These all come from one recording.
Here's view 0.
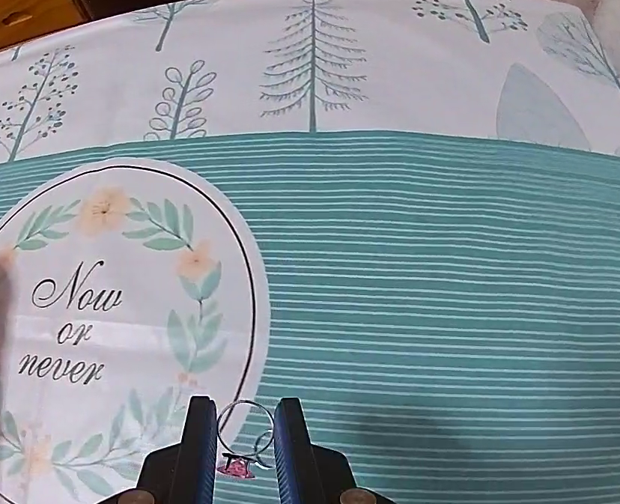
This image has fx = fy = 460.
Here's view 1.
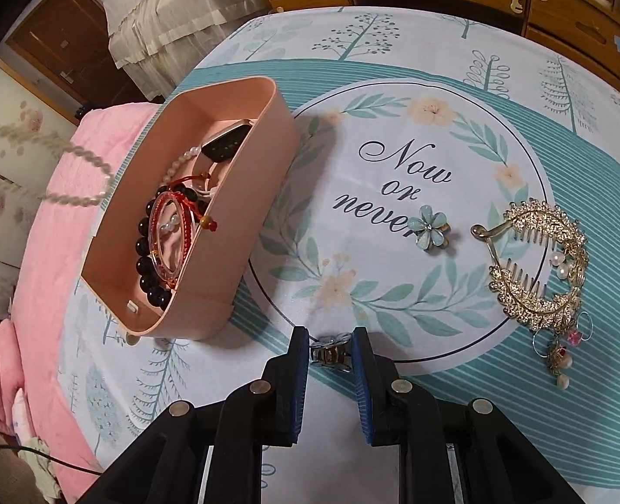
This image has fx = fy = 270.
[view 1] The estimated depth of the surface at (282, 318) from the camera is 14.2cm.
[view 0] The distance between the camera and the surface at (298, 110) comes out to 25.2cm.
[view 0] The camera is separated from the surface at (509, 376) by 17.7cm.
